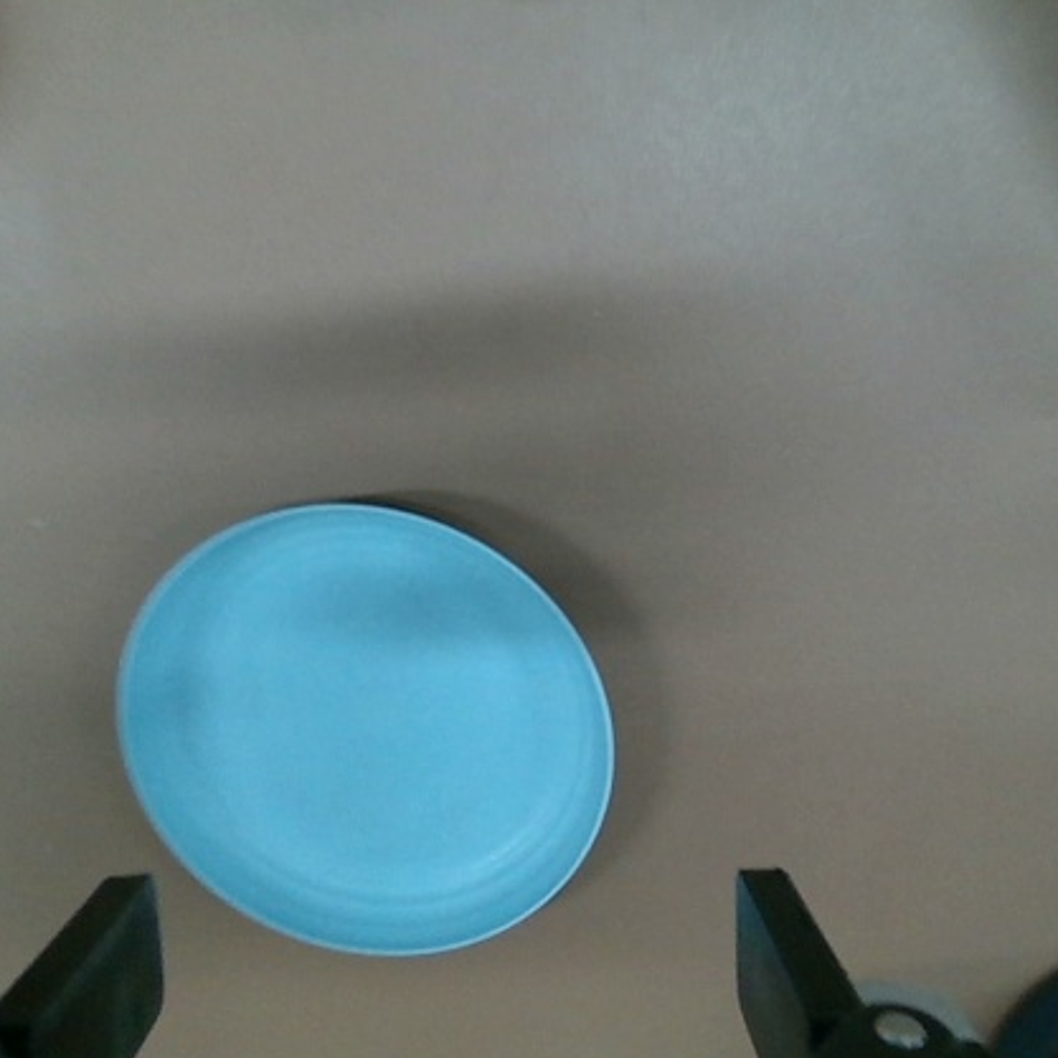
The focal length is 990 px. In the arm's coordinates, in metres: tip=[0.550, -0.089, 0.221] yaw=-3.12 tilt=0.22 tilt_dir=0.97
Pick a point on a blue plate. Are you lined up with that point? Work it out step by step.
Blue plate: pixel (371, 739)
Going straight down, the gripper lands at: (556, 515)
Offset right in the picture ≈ -0.077 m
Offset up in the picture ≈ -0.100 m
Picture right, in the arm's axes = (cos(yaw), sin(yaw)) = (cos(-3.12), sin(-3.12)) = (-1.000, -0.022)
Picture up, in the arm's axes = (-sin(yaw), cos(yaw)) = (0.022, -1.000)
Move = offset right · picture right + offset up · picture up = -0.077 · (-1.000, -0.022) + (-0.100) · (0.022, -1.000) = (0.075, 0.102) m
New position = tip + move = (0.550, -0.089) + (0.075, 0.102) = (0.625, 0.013) m
Length of the move = √(0.075² + 0.102²) = 0.127 m
Lined up (within 0.02 m)? 0.127 ≥ 0.02, so no
